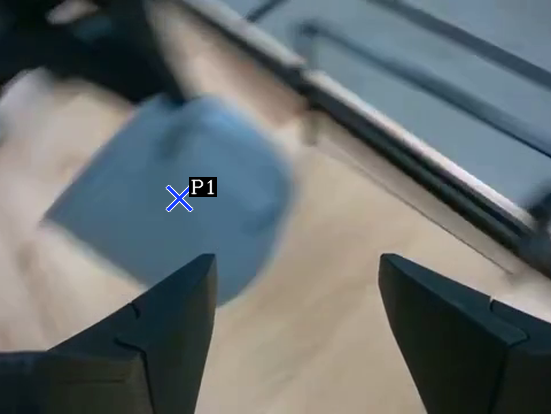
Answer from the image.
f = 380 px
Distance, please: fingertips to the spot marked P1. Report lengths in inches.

2.7

